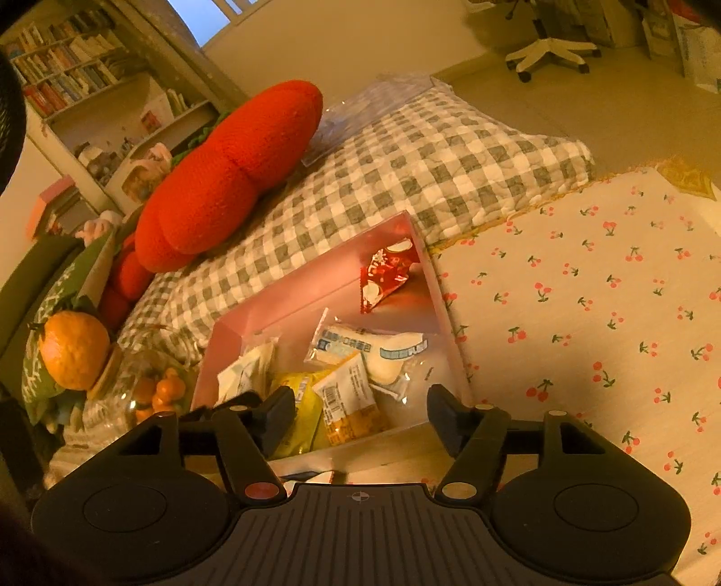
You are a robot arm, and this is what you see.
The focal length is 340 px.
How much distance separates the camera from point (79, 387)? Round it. I'd estimate 29 centimetres.
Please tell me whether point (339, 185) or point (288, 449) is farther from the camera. Probably point (339, 185).
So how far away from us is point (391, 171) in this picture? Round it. It's roughly 32 centimetres from the lens.
